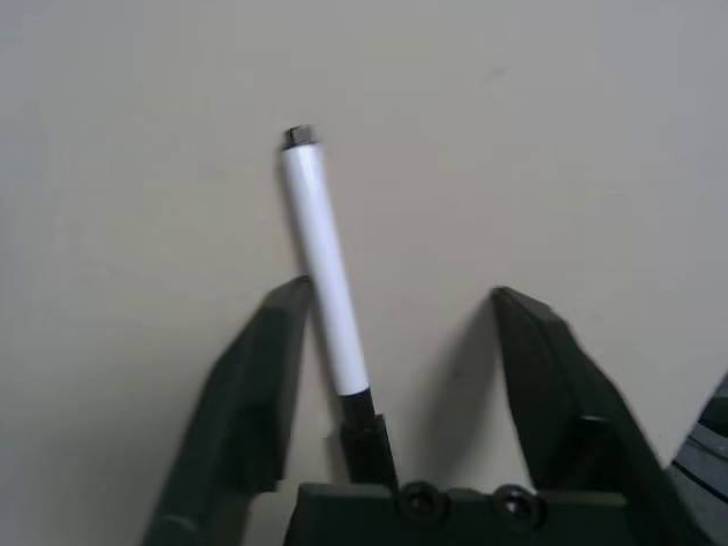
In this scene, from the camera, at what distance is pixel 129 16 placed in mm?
135

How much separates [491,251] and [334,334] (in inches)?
2.06

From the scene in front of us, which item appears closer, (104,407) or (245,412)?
(245,412)

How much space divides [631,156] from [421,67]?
6.6cm

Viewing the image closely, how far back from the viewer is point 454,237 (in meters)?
0.14

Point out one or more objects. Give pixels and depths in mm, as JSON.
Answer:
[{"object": "white-bodied marker pen", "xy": [324, 256], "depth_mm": 129}]

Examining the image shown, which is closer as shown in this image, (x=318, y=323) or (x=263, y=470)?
(x=263, y=470)

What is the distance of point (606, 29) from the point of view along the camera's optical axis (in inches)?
5.05

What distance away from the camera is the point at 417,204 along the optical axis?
135 mm

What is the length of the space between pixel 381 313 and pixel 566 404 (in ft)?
0.21

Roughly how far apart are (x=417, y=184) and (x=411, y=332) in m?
0.04

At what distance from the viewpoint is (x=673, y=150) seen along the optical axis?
0.424 ft

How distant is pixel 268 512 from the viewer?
0.14m

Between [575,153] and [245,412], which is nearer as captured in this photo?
[245,412]

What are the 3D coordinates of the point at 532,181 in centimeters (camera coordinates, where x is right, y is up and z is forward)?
(4.9, 2.7, 13.2)

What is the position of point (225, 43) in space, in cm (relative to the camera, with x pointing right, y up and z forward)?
(-4.1, 6.8, 13.4)

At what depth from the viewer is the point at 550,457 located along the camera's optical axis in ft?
0.29

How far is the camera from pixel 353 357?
0.13 metres
